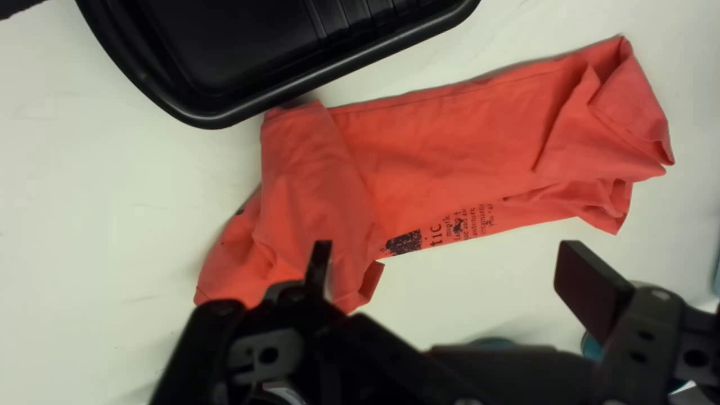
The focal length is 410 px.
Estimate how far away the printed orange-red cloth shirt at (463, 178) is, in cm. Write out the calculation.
Physical span: about 39.1 cm
Edges: (225, 228), (668, 135)
Apparent span = sqrt((668 - 225)^2 + (228 - 135)^2) = 453 px
Distance from the camera = focal length * physical span / apparent span = 410 * 39.1 / 453 = 35.4 cm
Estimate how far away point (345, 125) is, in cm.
33.1
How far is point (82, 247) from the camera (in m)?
0.360
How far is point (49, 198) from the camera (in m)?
0.332
